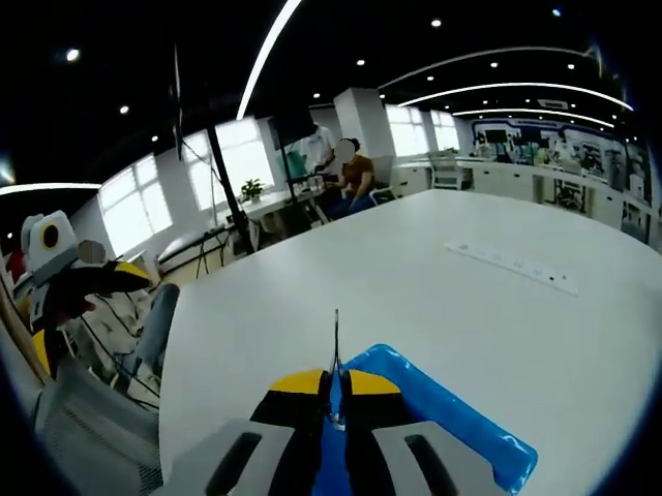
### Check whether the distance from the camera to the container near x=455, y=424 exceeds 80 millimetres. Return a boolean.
true

